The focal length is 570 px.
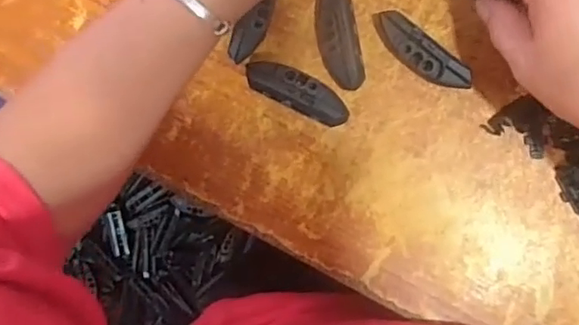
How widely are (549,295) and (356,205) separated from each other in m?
0.128

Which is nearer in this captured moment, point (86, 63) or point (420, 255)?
point (86, 63)

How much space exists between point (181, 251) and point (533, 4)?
62.7 centimetres

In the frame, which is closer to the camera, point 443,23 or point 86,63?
point 86,63

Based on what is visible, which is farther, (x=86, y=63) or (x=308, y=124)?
(x=308, y=124)

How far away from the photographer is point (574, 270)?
0.358 meters

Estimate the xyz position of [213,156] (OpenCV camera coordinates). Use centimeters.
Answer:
(-5.0, -0.5, 38.5)

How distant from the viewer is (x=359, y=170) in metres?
0.374

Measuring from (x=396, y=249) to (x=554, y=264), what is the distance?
9.5 centimetres

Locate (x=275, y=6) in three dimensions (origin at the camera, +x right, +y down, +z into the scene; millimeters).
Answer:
(-9, -107, 379)

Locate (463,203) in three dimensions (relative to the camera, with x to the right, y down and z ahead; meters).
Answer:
(0.110, 0.025, 0.365)

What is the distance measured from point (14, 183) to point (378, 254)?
0.706ft

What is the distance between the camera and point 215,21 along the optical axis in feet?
1.010

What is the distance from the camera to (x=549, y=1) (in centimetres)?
26.2

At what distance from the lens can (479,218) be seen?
1.194 ft

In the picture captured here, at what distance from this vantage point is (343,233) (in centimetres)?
37.5

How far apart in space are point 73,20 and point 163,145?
4.36 inches

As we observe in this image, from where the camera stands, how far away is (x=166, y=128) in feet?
1.266

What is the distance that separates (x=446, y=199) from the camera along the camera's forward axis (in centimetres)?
36.6

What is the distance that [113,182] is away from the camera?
1.043ft

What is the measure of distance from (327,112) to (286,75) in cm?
3.6
